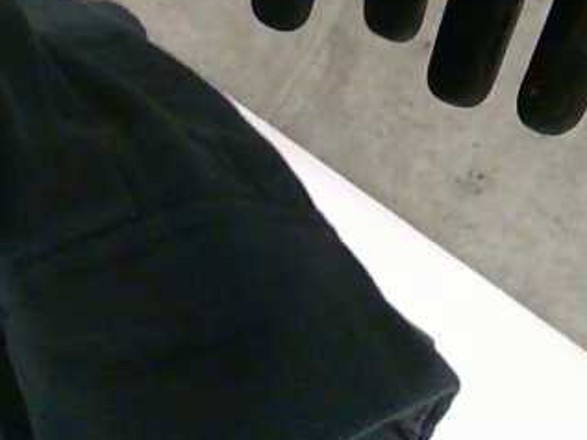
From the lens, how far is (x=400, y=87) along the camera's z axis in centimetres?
70.6

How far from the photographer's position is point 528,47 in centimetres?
66.3

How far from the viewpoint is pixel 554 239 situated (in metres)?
0.680

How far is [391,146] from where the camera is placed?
0.717 metres

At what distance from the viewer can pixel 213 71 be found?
764mm

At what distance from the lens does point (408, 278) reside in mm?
580

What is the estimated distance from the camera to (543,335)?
2.124ft

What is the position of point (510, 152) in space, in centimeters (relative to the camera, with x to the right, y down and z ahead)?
(20.2, -6.3, 68.3)

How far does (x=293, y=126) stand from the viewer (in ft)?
2.448

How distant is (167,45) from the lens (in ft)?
2.552
